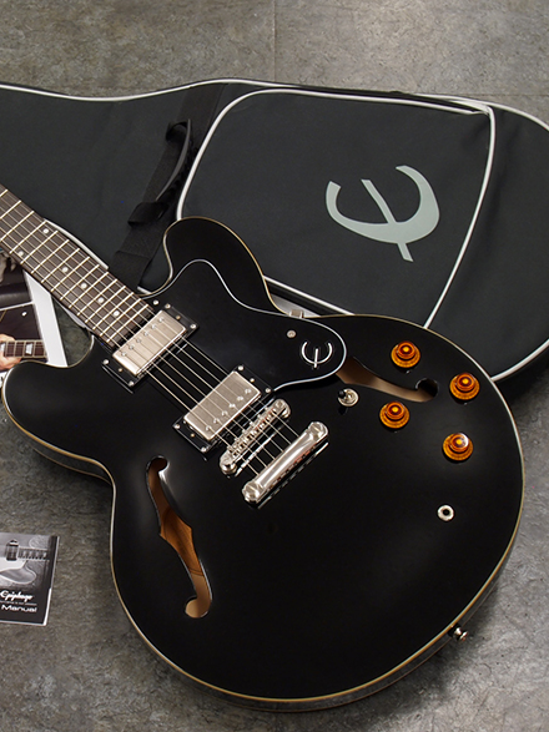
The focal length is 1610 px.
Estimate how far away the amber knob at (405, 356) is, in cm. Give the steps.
Opposite edges: (390, 354), (420, 354)
True span: about 2.8 cm
Span in the image = 420 - 390 = 30 px
Distance from the camera = focal length * true span / span in the image = 1610 * 2.8 / 30 = 150.3 cm
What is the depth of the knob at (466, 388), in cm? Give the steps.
Opposite edges: (449, 386), (479, 386)
True span: about 2.8 cm
Span in the image = 479 - 449 = 30 px
Distance from the camera = focal length * true span / span in the image = 1610 * 2.8 / 30 = 150.3 cm
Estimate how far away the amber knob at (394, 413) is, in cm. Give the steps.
Opposite edges: (379, 415), (409, 415)
True span: about 2.8 cm
Span in the image = 409 - 379 = 30 px
Distance from the camera = focal length * true span / span in the image = 1610 * 2.8 / 30 = 150.3 cm
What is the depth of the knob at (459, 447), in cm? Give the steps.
Opposite edges: (442, 447), (473, 447)
True span: about 2.8 cm
Span in the image = 473 - 442 = 31 px
Distance from the camera = focal length * true span / span in the image = 1610 * 2.8 / 31 = 145.4 cm
